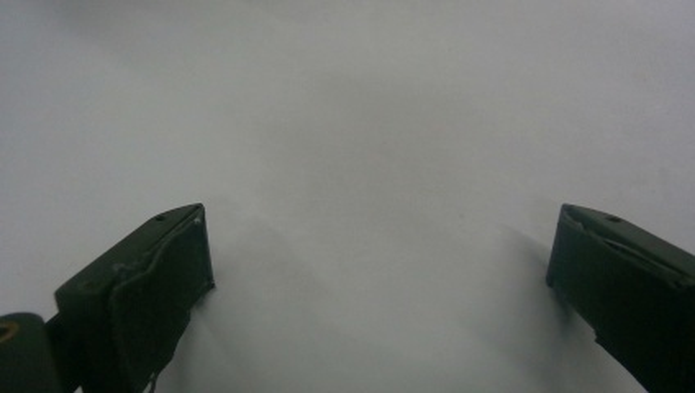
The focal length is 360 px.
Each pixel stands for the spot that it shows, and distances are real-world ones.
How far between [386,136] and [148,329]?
87mm

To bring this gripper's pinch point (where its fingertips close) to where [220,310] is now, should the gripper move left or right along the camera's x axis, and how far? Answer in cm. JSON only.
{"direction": "left", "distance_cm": 4.2}

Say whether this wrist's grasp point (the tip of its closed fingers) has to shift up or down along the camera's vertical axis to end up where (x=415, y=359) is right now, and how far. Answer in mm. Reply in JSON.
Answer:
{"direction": "down", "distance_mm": 34}

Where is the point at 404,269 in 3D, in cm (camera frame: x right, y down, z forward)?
(1.6, 2.0, 9.8)

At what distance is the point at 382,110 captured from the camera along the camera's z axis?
0.410 feet

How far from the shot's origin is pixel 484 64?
135 mm

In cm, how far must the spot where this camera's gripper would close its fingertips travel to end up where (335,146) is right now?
2.7

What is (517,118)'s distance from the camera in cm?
12.3

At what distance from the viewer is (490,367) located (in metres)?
0.09

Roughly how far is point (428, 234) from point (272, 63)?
0.09 meters

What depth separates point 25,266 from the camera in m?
0.10

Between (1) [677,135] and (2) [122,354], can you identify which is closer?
(2) [122,354]

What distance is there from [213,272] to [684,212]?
5.46 inches

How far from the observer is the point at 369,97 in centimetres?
12.8

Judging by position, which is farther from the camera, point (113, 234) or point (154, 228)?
point (113, 234)

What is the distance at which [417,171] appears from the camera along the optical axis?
113mm

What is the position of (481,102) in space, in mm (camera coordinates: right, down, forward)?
(48, -33, 126)

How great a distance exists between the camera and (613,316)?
0.07 metres

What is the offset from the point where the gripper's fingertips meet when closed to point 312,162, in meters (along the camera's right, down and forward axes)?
(-0.020, -0.017, 0.003)

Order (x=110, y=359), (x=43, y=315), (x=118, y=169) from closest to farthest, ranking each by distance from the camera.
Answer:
(x=110, y=359), (x=43, y=315), (x=118, y=169)

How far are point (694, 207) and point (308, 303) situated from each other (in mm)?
118

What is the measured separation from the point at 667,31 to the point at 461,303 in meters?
0.14

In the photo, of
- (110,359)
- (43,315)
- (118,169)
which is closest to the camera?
(110,359)

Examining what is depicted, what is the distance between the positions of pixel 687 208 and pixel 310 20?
146 mm

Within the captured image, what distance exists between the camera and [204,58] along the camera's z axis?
0.454 ft

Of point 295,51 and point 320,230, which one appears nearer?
point 320,230

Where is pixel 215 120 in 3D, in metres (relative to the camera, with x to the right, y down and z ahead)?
(-0.046, -0.026, 0.124)
